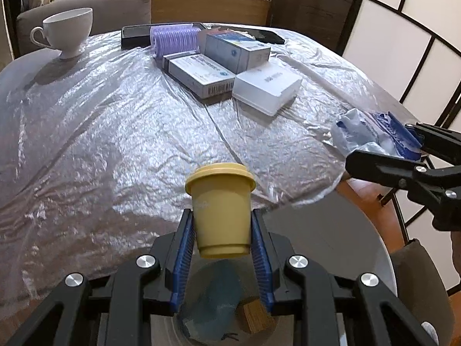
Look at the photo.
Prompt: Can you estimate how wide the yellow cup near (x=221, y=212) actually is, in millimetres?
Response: 26mm.

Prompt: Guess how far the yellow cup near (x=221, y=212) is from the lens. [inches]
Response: 3.9in.

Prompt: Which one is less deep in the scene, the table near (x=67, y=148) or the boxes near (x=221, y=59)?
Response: The table.

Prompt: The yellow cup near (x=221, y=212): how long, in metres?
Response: 0.041m.

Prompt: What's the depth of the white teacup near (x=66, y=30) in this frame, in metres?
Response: 0.247m.

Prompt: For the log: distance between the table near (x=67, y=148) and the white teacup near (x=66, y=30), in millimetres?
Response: 211mm.

